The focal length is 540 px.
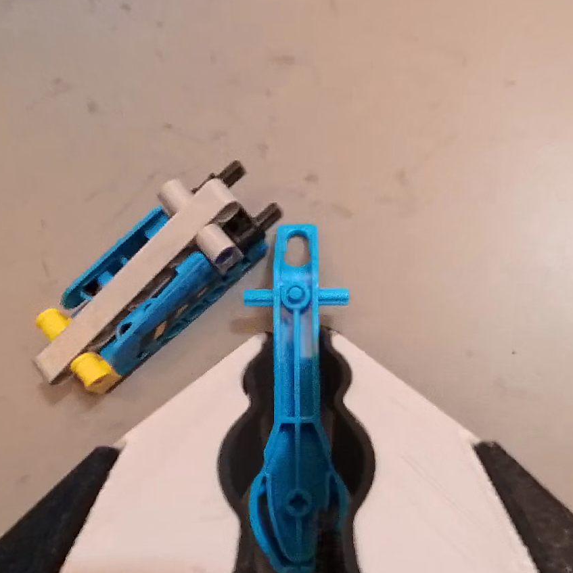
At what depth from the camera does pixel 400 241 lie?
16.1 cm

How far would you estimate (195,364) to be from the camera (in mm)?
158

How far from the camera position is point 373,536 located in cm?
7.1

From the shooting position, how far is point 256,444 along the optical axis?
10.2cm

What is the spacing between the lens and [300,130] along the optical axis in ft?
0.576

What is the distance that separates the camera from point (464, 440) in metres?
0.091
